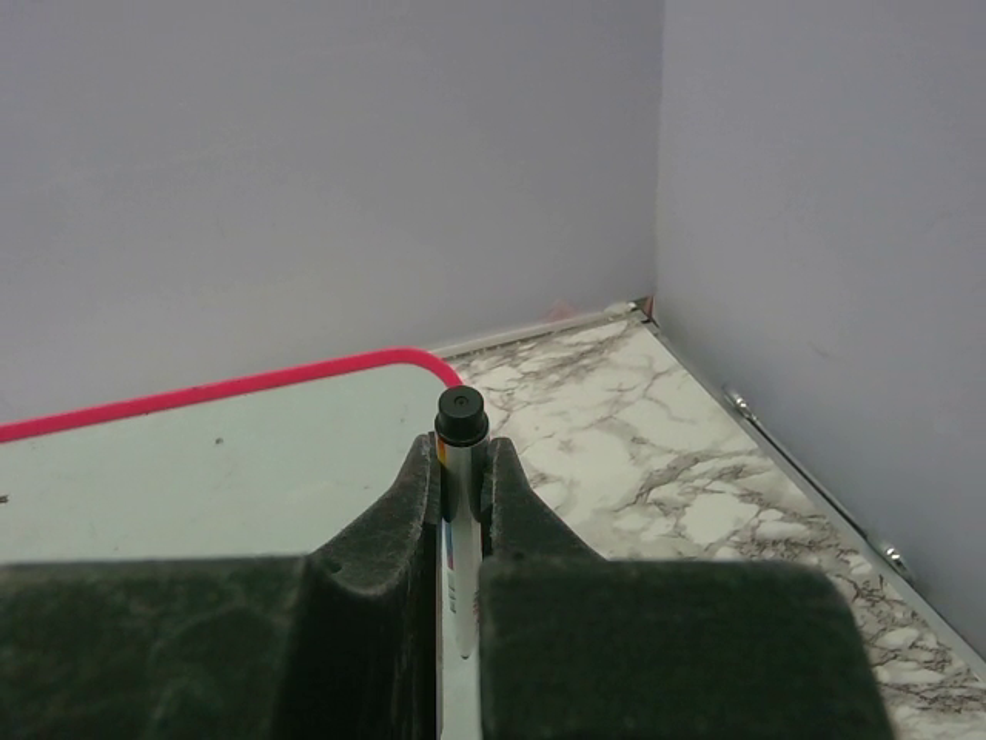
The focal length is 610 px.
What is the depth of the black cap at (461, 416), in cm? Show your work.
Physical span ≈ 1.1 cm
Opposite edges: (461, 386), (461, 446)
Span in pixels = 446 - 386 = 60 px
Depth = focal length · physical span / span in pixels = 610 · 1.1 / 60 = 11.2 cm
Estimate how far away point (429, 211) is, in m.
0.581
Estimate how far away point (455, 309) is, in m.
0.647
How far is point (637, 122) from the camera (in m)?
0.588
